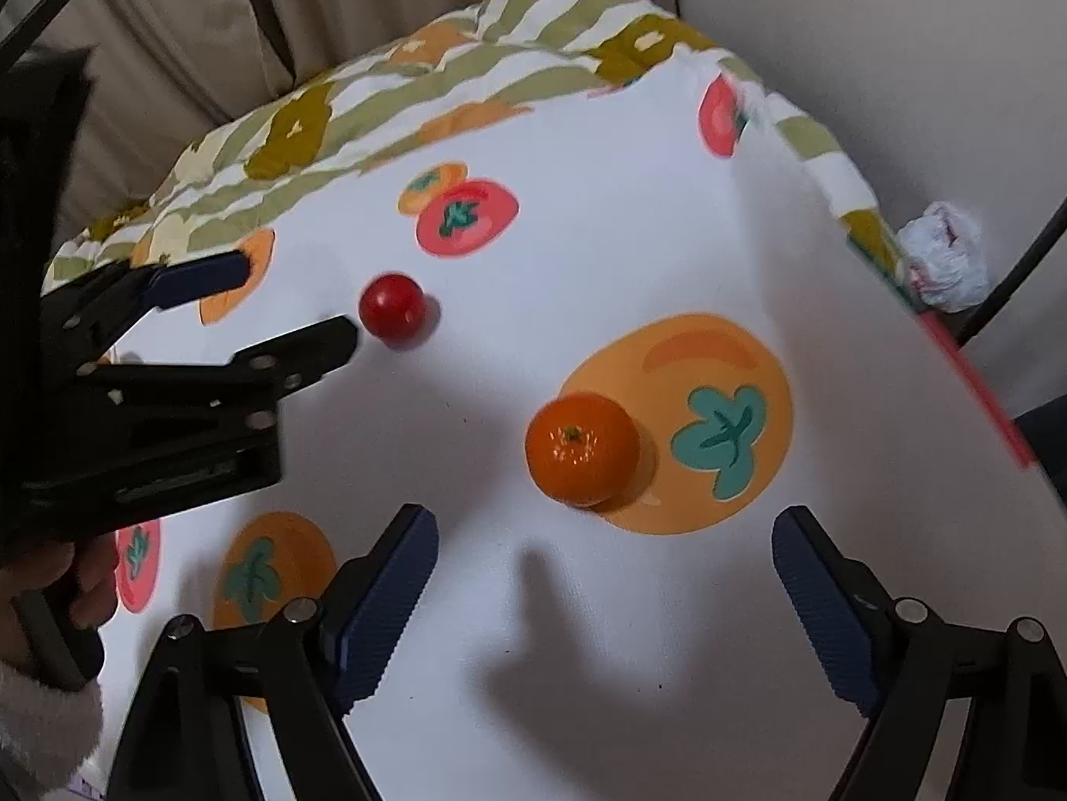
Question: For the mandarin at column 583, row 449, is its width over 20 millimeters?
Answer: Yes

Question: Which is closest to the camera between the mandarin at column 583, row 449 and the crumpled white plastic bag at column 947, row 255? Tell me briefly.
Answer: Closer: the mandarin

Question: please estimate depth for the tomato at column 392, row 310
In millimeters, please. Tell me briefly.
Answer: Maybe 190 millimeters.

